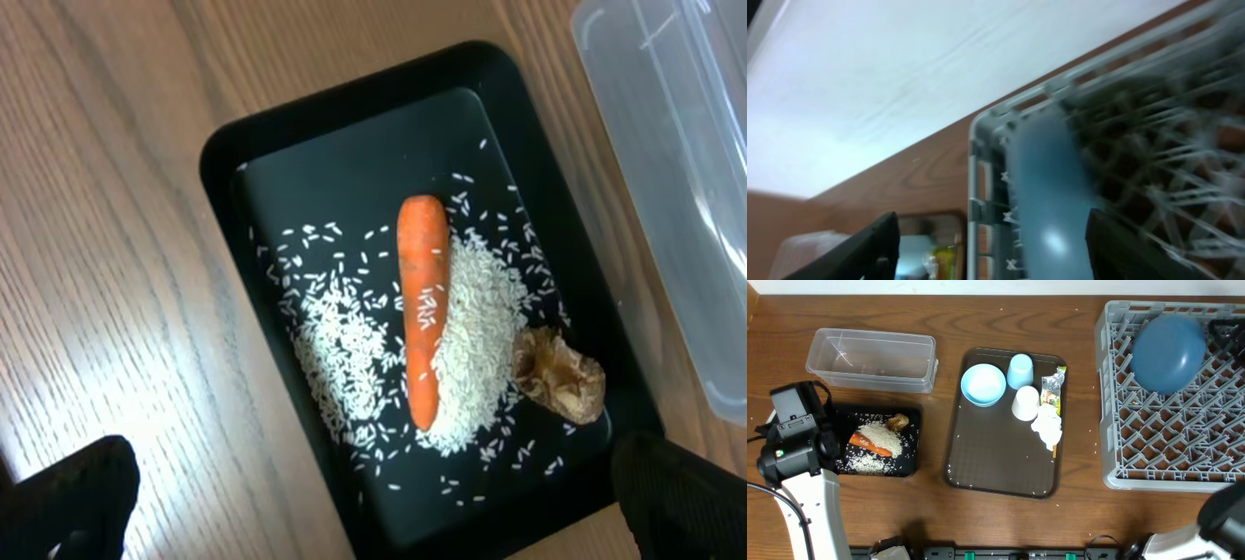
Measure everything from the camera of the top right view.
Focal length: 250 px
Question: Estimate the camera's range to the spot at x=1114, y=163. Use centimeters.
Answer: 32.8cm

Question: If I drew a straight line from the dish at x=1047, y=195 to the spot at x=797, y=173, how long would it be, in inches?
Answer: 34.9in

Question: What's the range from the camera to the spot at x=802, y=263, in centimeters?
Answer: 75.3cm

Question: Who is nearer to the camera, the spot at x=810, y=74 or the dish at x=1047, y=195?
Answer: The dish at x=1047, y=195

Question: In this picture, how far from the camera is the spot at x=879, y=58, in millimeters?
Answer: 418mm

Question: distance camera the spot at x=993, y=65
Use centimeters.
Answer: 44.1cm

